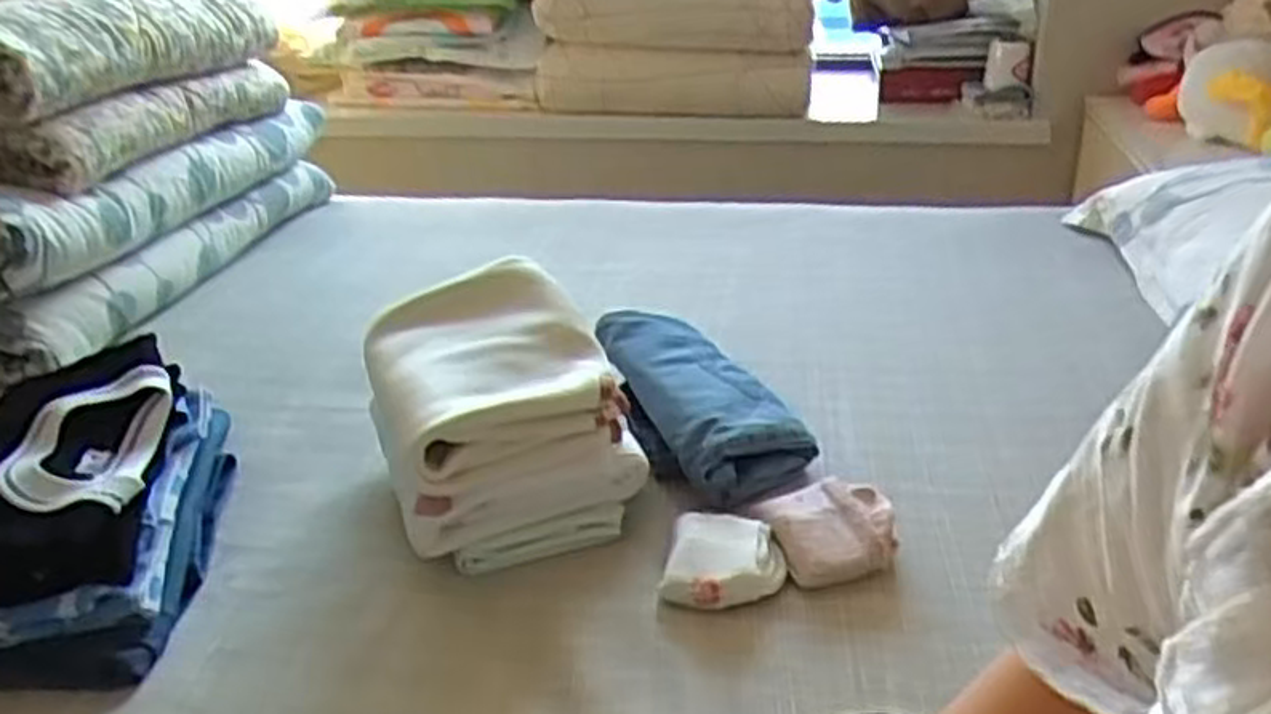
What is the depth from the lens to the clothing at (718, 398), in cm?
85.1
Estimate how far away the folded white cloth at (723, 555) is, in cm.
71.1
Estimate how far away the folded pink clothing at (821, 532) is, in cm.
73.5
